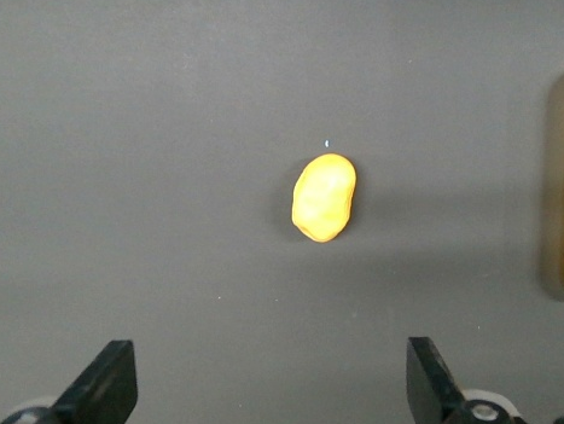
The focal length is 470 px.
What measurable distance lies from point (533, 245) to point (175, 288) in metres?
0.417

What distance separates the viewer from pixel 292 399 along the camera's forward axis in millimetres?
590

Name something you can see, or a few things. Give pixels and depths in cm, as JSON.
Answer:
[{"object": "potato", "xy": [324, 198], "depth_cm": 47.8}]

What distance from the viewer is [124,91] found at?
1.675ft

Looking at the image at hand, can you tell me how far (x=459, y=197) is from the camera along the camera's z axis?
0.515 metres

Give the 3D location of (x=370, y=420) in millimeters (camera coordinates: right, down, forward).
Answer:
(111, 262, 591)

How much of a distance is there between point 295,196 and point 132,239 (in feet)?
0.661

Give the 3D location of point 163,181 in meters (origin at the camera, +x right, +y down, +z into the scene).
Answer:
(-0.133, -0.034, 0.533)

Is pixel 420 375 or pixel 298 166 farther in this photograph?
pixel 298 166

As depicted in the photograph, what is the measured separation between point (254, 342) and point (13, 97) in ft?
1.280

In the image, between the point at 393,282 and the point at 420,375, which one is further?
the point at 393,282

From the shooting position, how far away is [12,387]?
2.002 ft

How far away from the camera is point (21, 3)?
495 millimetres

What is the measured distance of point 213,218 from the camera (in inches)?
21.26

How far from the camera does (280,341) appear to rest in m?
0.572

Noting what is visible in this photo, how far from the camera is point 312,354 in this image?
1.882ft

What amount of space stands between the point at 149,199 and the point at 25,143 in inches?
5.92

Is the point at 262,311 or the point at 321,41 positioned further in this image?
the point at 262,311
